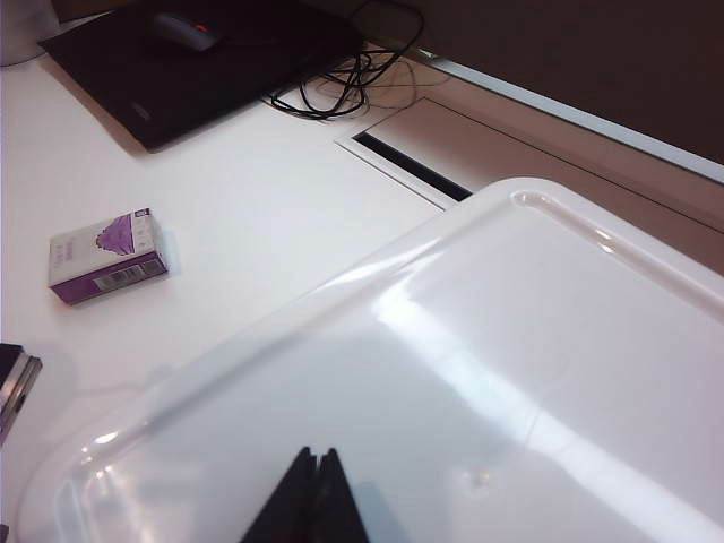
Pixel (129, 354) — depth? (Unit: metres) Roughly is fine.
About 0.34 m.
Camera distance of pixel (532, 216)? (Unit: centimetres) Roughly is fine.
Roughly 37 cm.
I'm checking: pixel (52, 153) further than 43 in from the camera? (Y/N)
N
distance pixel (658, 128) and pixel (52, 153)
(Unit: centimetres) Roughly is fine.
About 57 cm apart.
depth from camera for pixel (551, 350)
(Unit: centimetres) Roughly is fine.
Estimated at 30 cm.
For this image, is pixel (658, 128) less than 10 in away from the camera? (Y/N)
N
